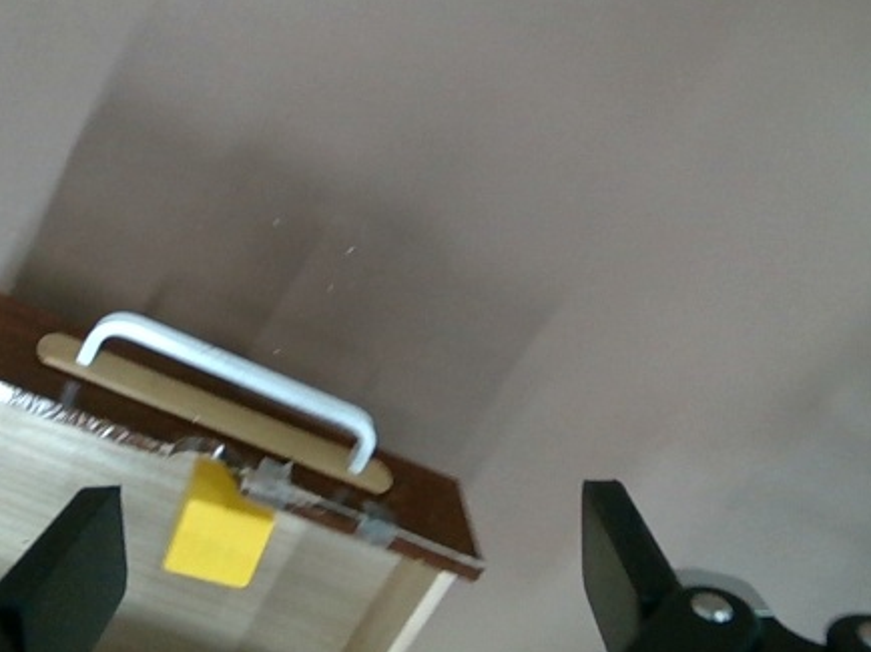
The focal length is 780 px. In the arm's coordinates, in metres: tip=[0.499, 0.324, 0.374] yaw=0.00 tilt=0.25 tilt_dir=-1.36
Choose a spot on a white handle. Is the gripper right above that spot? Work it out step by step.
White handle: pixel (131, 328)
Where the gripper would land: (353, 108)
Error right in the image ~ -0.116 m
Error up in the image ~ -0.078 m
Image right, in the arm's axes = (cos(yaw), sin(yaw)) = (cos(0.00), sin(0.00)) = (1.000, 0.000)
Image up, in the arm's axes = (-sin(yaw), cos(yaw)) = (0.000, 1.000)
Move = error right * image right + error up * image up = -0.116 * (1.000, 0.000) + (-0.078) * (0.000, 1.000) = (-0.116, -0.078) m
Goal = tip + move = (0.499, 0.324) + (-0.116, -0.078) = (0.383, 0.246) m
Length of the move = sqrt((-0.116)**2 + (-0.078)**2) = 0.140 m
Lined up (within 0.02 m)? 0.140 >= 0.02, so no
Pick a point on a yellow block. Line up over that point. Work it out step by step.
Yellow block: pixel (221, 532)
Where the gripper would land: (353, 108)
Error right in the image ~ -0.078 m
Error up in the image ~ -0.192 m
Image right, in the arm's axes = (cos(yaw), sin(yaw)) = (cos(0.00), sin(0.00)) = (1.000, 0.000)
Image up, in the arm's axes = (-sin(yaw), cos(yaw)) = (0.000, 1.000)
Move = error right * image right + error up * image up = -0.078 * (1.000, 0.000) + (-0.192) * (0.000, 1.000) = (-0.078, -0.192) m
Goal = tip + move = (0.499, 0.324) + (-0.078, -0.192) = (0.421, 0.132) m
Length of the move = sqrt((-0.078)**2 + (-0.192)**2) = 0.207 m
Already lined up (within 0.02 m)? 0.207 >= 0.02, so no
